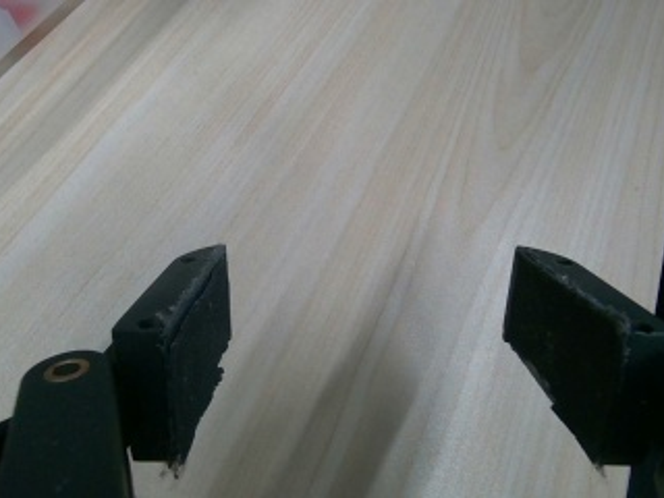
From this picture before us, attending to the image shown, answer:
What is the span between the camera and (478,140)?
0.544ft

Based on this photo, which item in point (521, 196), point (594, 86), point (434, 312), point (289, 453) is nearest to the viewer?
point (289, 453)

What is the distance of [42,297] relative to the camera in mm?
122

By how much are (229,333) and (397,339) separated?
57 mm

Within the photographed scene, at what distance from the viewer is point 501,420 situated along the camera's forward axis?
12.9 centimetres

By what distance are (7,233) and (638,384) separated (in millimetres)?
153

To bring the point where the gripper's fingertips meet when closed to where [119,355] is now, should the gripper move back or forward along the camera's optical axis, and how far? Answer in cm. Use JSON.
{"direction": "back", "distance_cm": 4.8}

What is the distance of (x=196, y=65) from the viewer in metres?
0.158

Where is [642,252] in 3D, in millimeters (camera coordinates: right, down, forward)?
(110, 1, 159)

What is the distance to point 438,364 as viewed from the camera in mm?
133

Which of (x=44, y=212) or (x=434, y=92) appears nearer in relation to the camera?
(x=44, y=212)

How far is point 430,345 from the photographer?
0.441 feet

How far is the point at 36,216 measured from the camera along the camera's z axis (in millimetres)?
130

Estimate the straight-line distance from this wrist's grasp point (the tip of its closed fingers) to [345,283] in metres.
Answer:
0.026

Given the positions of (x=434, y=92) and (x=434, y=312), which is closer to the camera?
(x=434, y=312)

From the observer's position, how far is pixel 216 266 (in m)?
0.087

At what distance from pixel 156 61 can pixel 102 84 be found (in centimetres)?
2.0

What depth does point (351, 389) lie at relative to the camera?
12.6 cm

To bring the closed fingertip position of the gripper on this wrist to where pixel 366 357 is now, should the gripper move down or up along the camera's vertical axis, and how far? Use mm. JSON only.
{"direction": "down", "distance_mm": 25}

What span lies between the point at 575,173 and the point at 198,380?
15.4 cm

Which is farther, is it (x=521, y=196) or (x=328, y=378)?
(x=521, y=196)

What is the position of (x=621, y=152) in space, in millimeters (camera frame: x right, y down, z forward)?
(113, -38, 175)

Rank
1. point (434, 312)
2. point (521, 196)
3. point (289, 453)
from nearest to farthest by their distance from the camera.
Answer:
point (289, 453)
point (434, 312)
point (521, 196)

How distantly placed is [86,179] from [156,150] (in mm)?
23

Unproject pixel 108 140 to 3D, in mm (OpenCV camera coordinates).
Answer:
(-71, -35, 143)

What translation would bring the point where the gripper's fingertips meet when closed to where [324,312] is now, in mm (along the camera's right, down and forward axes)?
(-12, 12, 21)

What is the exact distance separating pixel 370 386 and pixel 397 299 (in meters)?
0.027
